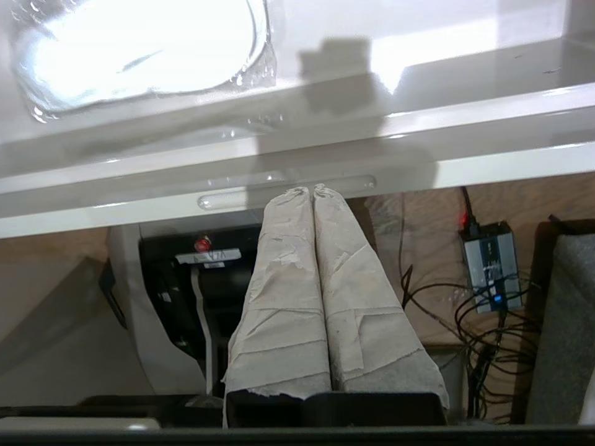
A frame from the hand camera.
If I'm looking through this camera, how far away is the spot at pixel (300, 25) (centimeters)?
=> approximately 39.6cm
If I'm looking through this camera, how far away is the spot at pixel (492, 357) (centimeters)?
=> approximately 107.7cm
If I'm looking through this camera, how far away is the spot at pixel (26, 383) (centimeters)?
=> approximately 87.5cm
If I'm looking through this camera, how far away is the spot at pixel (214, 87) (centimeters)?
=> approximately 43.2cm
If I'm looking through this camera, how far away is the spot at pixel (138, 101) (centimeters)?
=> approximately 45.2cm
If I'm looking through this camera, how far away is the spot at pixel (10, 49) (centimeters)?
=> approximately 44.3cm
